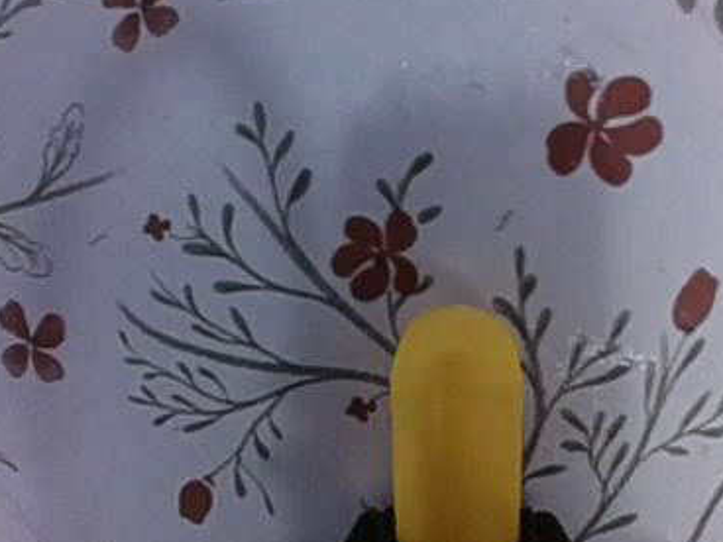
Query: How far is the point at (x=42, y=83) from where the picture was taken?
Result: 0.091 m
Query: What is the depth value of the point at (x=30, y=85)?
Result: 0.092 m
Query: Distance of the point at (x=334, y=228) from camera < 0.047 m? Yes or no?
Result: no
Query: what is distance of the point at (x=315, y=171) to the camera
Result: 0.090 m
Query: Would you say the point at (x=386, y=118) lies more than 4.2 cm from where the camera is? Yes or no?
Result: yes
